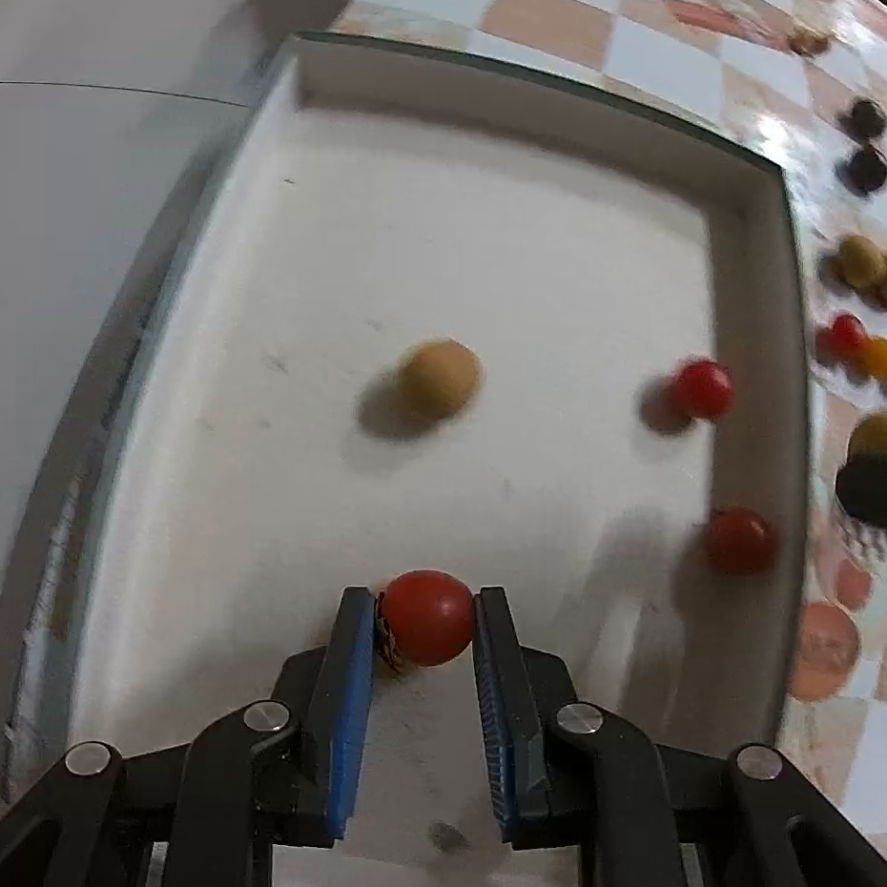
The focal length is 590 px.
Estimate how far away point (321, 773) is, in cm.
7.3
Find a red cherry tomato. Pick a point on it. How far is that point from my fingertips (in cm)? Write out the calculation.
Where the fingertips would meet: pixel (424, 607), depth ≈ 13.1 cm
Red cherry tomato: pixel (430, 615), depth ≈ 11.5 cm
Ahead = object depth - fingertip depth = 11.5 - 13.1 = -1.6 cm
Right of the fingertips ≈ 0.1 cm
Down from the fingertips ≈ -0.2 cm
Total distance = √(ahead² + right² + down²) = √((-1.6)² + 0.1² + (-0.2)²) = 1.6 cm
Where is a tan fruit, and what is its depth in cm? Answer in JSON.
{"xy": [430, 385], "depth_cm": 16.9}
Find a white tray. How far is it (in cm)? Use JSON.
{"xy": [515, 185], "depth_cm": 21.6}
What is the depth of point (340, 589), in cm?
17.6
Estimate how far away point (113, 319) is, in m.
0.789
